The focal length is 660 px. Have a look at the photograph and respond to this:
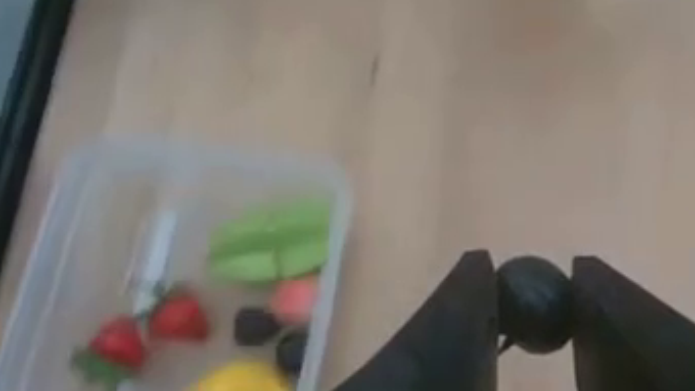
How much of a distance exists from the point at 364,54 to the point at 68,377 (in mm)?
280

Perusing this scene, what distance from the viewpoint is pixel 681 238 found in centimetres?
38.8

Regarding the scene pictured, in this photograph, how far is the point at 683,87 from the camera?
420 mm

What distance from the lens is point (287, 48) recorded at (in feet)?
1.594

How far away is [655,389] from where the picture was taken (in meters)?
0.066

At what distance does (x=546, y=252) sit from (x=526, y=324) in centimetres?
32.0

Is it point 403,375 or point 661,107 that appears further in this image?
point 661,107

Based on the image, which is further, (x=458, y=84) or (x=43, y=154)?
(x=43, y=154)

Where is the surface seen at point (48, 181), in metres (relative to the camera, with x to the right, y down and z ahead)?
(-0.199, -0.010, 0.487)

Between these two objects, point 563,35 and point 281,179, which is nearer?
point 281,179

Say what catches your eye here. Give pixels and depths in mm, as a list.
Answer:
- yellow lemon [232,389]: 375 mm
- small dark round berry [532,297]: 97 mm
- tupperware [105,242]: 461 mm

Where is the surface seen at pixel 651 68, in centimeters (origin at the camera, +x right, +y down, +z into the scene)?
(20.8, -8.8, 42.8)

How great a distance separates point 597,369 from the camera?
0.086 meters

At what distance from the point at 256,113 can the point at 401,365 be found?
16.30 inches

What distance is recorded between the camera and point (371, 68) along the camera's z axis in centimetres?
46.8

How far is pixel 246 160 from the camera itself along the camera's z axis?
17.16 inches

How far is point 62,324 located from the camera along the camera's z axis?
44.8 cm

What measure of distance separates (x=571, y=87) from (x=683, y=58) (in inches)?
3.22
